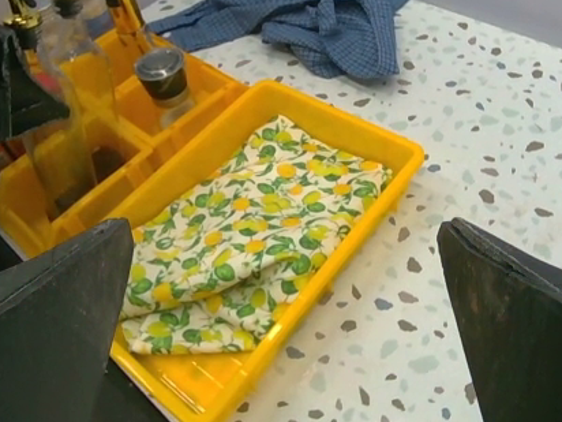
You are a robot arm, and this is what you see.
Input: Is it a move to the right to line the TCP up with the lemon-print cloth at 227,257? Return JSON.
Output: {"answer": false}
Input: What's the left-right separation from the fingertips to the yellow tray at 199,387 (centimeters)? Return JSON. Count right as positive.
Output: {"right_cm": -8.3}
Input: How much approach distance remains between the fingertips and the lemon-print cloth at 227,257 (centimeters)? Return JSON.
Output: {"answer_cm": 18.9}
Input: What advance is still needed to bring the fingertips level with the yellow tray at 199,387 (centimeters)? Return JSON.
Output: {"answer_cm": 7.9}
